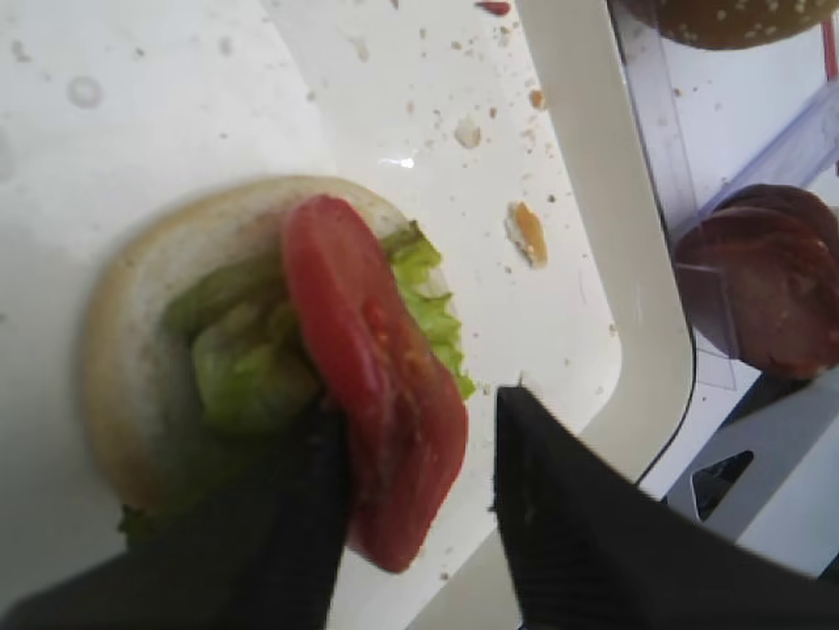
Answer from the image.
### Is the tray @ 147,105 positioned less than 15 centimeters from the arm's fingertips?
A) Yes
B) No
A

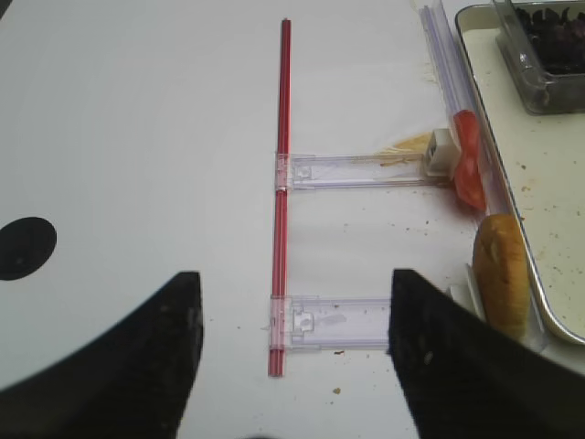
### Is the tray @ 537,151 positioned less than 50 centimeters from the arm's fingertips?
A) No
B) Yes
B

